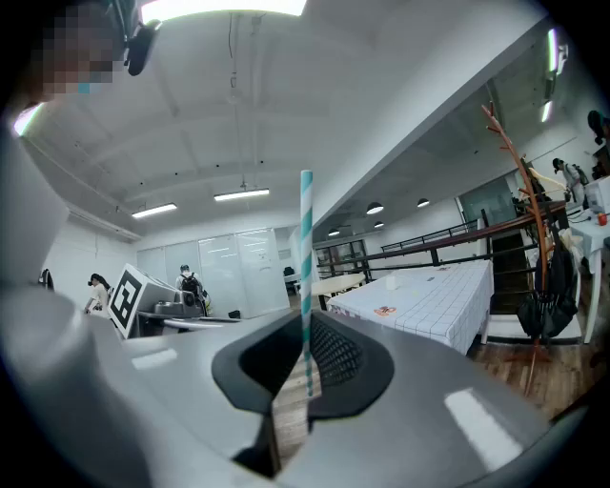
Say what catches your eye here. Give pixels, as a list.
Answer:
- straw (306,238)

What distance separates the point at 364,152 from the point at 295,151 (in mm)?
1885

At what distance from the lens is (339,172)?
2.487m

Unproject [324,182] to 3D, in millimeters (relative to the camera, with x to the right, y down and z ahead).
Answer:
(387, -1321, 3090)

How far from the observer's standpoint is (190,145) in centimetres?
205.2

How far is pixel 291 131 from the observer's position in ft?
8.213

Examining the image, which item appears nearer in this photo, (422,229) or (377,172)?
(377,172)

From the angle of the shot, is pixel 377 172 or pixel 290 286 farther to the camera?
pixel 290 286

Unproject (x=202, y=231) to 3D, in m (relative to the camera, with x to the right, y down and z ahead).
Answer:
(-2.941, -0.284, 3.522)

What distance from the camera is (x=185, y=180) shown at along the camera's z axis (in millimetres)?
2675

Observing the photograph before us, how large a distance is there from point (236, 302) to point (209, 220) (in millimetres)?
2408

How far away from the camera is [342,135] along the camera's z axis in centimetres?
215.8

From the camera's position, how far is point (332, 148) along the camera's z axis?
8.301 feet

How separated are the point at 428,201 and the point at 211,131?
6991 mm

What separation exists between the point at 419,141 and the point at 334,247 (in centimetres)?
529.6

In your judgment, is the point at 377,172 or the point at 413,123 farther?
the point at 377,172

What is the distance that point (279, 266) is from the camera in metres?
3.935

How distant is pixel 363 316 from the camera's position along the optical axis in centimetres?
77.5
